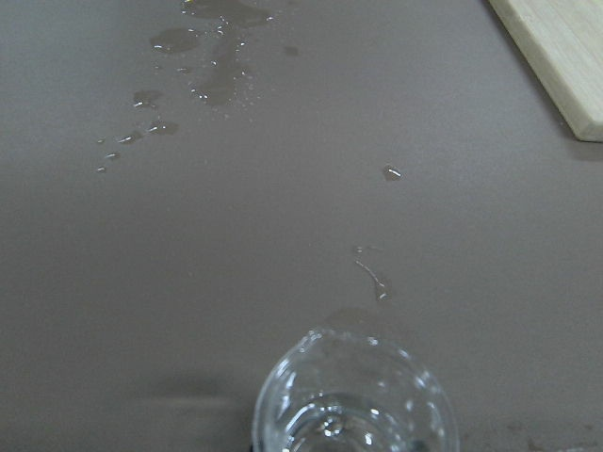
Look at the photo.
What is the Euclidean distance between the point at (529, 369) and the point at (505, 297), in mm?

37

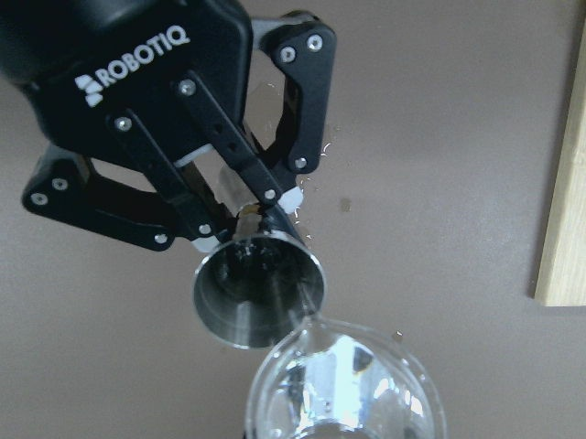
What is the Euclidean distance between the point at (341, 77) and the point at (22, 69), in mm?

270

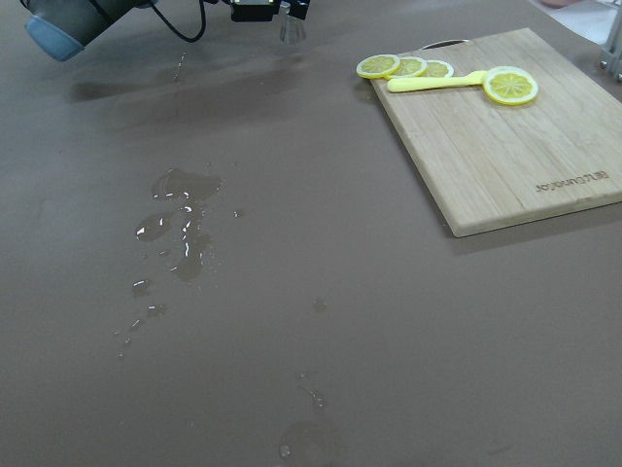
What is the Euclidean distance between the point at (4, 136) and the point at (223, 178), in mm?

363

